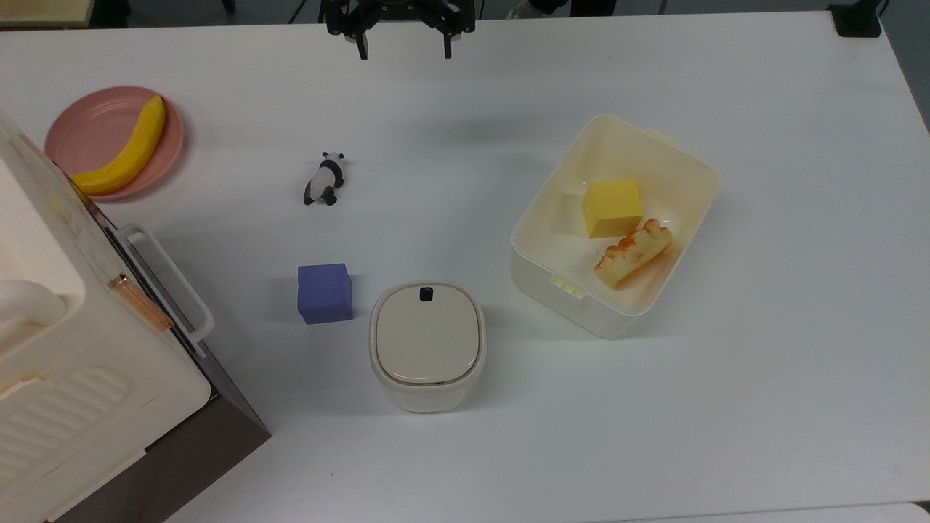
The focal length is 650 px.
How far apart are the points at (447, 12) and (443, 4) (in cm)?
1.1
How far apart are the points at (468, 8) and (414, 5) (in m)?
0.053
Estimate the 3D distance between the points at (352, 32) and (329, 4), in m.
0.043
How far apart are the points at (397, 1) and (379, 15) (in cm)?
4.8
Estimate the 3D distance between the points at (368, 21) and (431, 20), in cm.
6.3
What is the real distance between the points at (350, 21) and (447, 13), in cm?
10.1
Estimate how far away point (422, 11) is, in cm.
63.0
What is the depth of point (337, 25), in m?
0.656
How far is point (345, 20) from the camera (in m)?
0.665
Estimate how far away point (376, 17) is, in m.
0.639
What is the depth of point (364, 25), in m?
0.649
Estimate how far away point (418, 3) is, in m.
0.627
